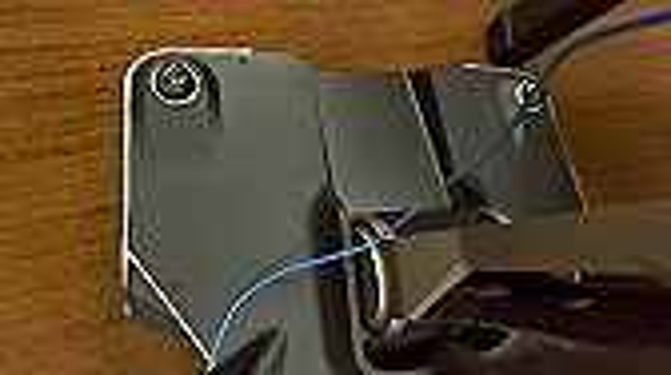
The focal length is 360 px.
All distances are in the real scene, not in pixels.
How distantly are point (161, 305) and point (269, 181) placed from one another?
0.572 feet

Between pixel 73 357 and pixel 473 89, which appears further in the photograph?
pixel 473 89

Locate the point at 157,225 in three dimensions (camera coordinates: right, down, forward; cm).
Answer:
(-19.2, 4.1, 39.2)

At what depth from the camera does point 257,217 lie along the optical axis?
1.369ft

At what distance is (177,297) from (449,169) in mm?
394

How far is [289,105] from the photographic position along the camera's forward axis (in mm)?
468

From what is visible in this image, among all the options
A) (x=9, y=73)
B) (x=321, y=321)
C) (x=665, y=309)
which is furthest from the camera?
(x=9, y=73)

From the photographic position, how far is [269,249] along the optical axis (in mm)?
409

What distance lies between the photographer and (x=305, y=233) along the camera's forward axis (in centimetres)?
42.2

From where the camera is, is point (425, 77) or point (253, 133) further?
point (425, 77)

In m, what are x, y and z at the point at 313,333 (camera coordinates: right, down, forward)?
(-0.024, 0.158, 0.392)

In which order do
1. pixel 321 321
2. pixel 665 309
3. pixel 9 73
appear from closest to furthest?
pixel 665 309 → pixel 321 321 → pixel 9 73

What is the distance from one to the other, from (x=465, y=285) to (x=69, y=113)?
22.69 inches

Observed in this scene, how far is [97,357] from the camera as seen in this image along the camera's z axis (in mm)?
454

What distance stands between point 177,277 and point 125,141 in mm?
164

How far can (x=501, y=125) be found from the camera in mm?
584

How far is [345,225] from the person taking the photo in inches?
15.37

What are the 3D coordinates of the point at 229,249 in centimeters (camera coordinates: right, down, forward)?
(-11.7, 6.8, 40.0)

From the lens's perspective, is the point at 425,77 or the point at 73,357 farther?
the point at 425,77

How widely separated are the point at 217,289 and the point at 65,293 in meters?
0.22

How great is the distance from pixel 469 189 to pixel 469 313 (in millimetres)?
260

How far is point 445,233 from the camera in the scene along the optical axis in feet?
0.98

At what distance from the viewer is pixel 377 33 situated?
0.71m
